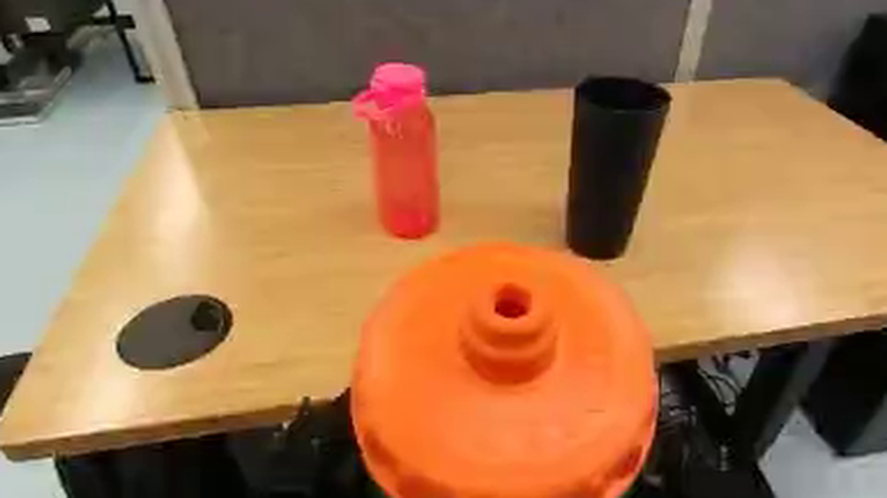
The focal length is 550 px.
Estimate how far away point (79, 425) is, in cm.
40.8
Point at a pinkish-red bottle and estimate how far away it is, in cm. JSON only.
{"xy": [406, 169], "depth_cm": 55.9}
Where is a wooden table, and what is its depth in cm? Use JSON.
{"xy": [273, 273], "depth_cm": 55.5}
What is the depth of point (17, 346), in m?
1.395
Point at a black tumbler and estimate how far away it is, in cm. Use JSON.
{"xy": [618, 169], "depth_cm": 51.2}
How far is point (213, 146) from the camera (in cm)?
76.4
